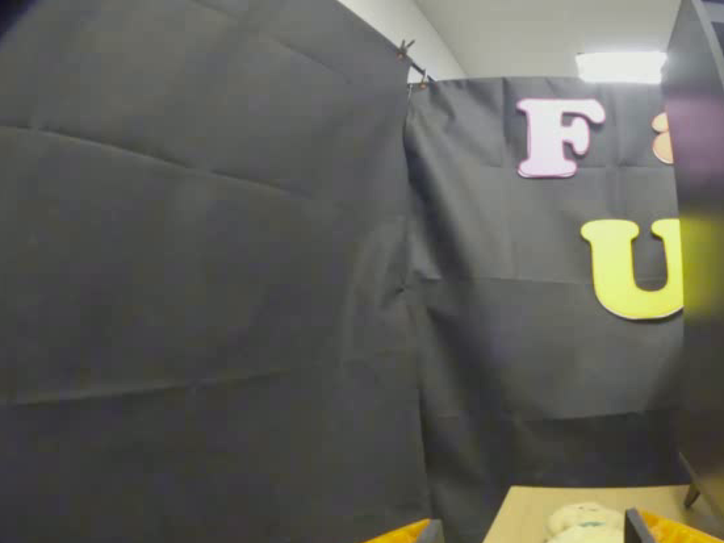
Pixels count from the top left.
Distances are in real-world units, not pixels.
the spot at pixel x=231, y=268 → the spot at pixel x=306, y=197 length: 26cm
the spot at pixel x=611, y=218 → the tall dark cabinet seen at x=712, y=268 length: 63cm
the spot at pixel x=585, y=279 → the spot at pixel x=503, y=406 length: 44cm
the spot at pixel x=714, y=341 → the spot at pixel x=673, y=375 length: 55cm
